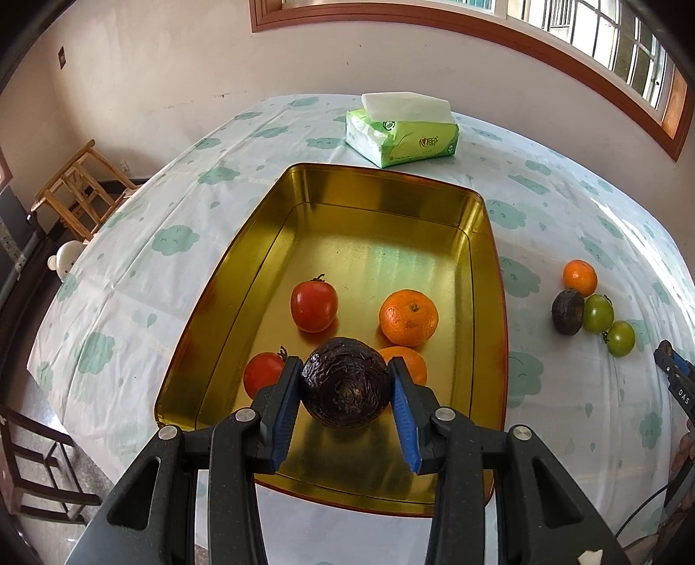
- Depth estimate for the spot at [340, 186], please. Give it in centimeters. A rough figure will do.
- approx. 23 centimeters
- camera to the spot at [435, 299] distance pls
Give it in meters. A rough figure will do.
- approx. 0.20 meters
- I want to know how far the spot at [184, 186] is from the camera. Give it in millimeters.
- approx. 302 millimeters
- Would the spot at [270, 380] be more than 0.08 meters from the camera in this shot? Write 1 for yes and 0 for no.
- 1
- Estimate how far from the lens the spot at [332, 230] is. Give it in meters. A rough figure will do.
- approx. 0.24 meters
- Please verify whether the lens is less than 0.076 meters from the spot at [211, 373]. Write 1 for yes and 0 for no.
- 0
